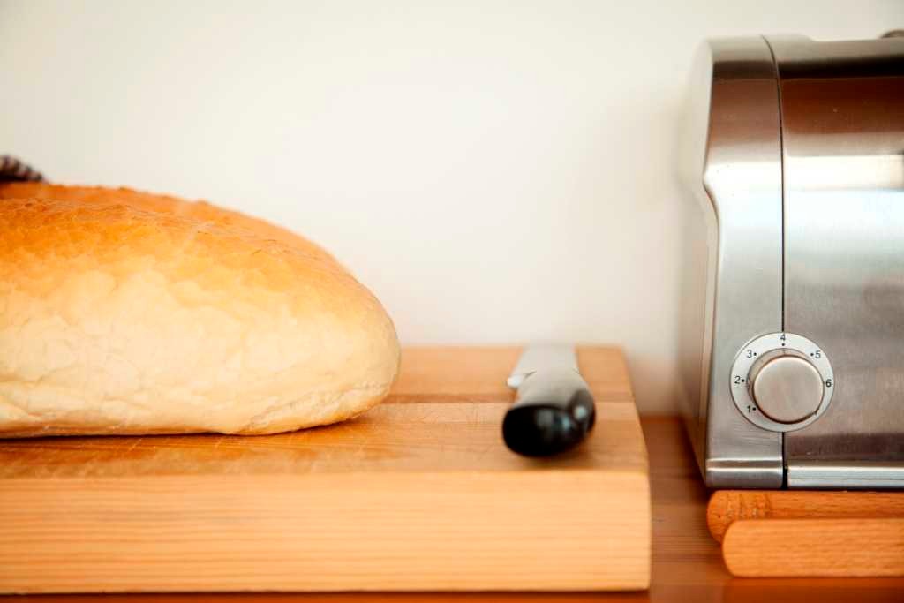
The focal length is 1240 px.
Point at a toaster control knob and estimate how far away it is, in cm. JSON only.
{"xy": [786, 386], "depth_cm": 50.6}
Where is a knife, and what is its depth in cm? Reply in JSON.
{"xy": [548, 403], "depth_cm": 46.0}
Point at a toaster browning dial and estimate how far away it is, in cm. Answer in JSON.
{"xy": [782, 381], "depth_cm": 50.6}
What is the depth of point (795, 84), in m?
0.518
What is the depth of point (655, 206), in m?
0.670
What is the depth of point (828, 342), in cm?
51.0
